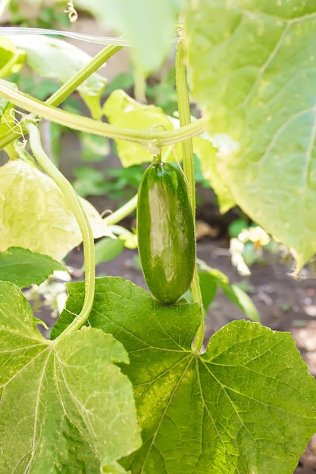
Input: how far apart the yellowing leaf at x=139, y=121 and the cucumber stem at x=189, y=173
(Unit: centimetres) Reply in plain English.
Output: Straight-line distance, the yellowing leaf at x=139, y=121 to the cucumber stem at x=189, y=173: 24.4 cm.
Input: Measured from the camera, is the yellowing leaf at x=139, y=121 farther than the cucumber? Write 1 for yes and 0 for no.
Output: 1
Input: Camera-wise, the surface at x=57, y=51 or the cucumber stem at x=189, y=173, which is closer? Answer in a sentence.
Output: In the comparison between the surface at x=57, y=51 and the cucumber stem at x=189, y=173, the closer to the camera is the cucumber stem at x=189, y=173.
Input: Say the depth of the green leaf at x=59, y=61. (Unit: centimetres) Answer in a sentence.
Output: The scene depth at the green leaf at x=59, y=61 is 71.5 cm.
